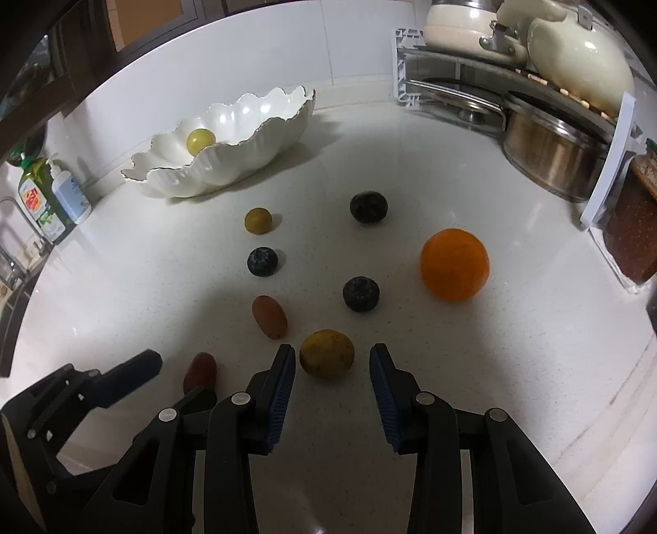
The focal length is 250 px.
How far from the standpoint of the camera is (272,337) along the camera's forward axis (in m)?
0.143

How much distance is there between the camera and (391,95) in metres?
0.409

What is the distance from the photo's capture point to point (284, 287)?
170mm

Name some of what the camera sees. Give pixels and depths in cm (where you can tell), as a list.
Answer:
- dark red oval tomato (200, 369): 12.6 cm
- white scalloped bowl (246, 156): 21.5 cm
- cream kettle (582, 69)
- small yellow fruit (258, 220): 19.3 cm
- orange-brown oval tomato (269, 316): 14.4 cm
- yellow round fruit (327, 353): 11.6 cm

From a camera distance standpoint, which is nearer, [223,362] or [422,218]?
[223,362]

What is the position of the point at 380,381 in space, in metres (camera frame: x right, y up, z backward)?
(0.019, -0.040, -0.095)

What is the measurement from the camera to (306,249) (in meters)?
0.188

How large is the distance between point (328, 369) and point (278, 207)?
0.536 feet

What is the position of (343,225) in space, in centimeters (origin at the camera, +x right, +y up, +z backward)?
(0.9, 4.6, -19.9)

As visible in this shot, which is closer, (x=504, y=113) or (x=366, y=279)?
(x=366, y=279)

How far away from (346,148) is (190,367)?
0.952 feet

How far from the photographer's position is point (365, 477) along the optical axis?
3.79 inches

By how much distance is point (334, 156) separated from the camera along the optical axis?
0.900 ft

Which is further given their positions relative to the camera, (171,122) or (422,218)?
(171,122)

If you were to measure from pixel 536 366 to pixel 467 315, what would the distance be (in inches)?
2.36

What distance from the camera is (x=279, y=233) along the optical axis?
20.3cm

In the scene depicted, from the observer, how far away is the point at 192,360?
0.434 feet

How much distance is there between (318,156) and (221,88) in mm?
296
